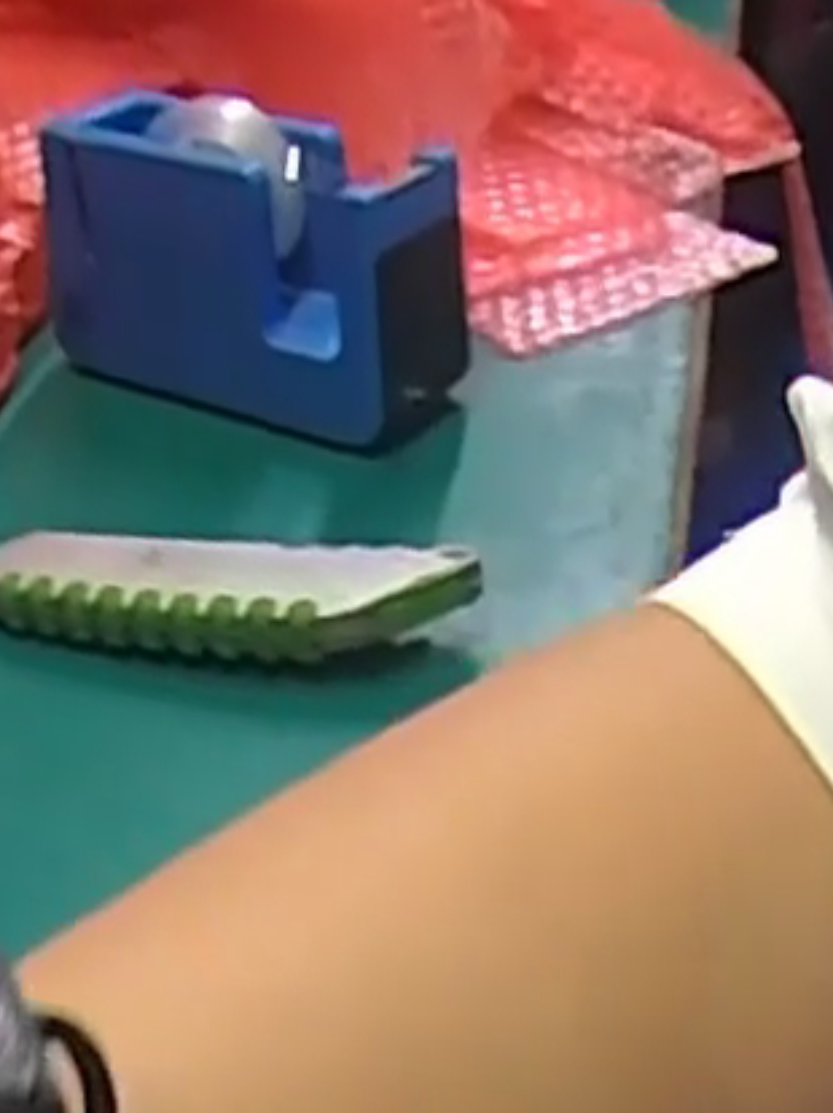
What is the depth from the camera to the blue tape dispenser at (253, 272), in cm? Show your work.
Edges: (45, 218), (469, 326)
Physical span across the view ≈ 13.4 cm
Span in the image = √((469 − 45)² + (326 − 218)²) = 438 px
Focal length ≈ 1920 px
Depth = focal length × physical span / span in the image = 1920 × 13.4 / 438 = 58.7 cm
